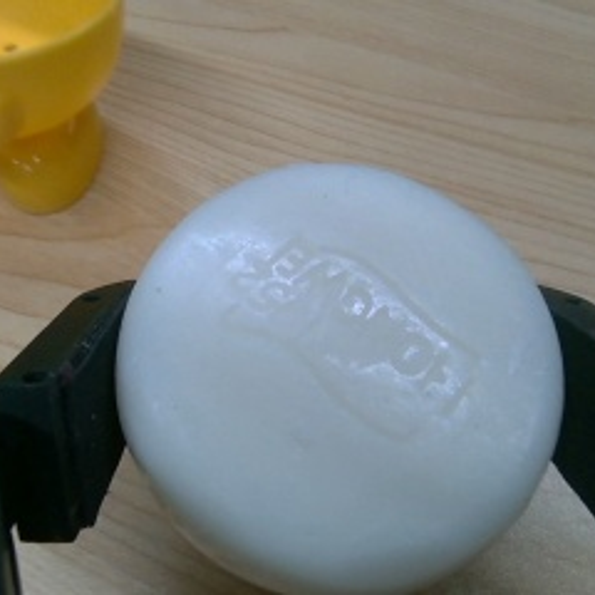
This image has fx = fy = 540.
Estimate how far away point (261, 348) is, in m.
0.07
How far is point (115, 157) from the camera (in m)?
0.17
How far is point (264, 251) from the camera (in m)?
0.08
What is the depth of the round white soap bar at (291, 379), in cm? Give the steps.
Physical size: about 6.1 cm
Edges: (117, 379), (561, 379)
Apparent size = 561 - 117 = 444 px
Depth = focal length * physical size / apparent size = 540 * 6.1 / 444 = 7.4 cm
